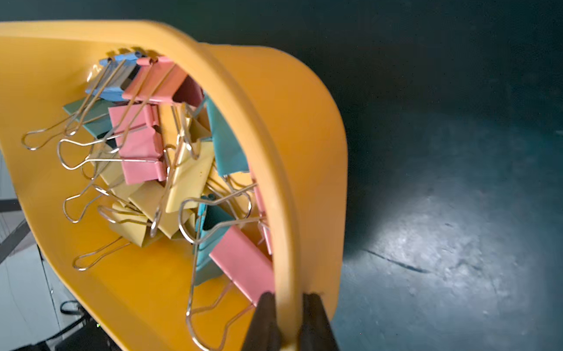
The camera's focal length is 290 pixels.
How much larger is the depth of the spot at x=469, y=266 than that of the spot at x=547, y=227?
Estimated 0.9 inches.
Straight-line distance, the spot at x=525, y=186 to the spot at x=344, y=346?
5.7 inches
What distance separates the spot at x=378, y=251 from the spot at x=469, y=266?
They're about 1.7 inches apart.
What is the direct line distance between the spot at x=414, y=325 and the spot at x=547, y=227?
Around 3.2 inches, point to point.
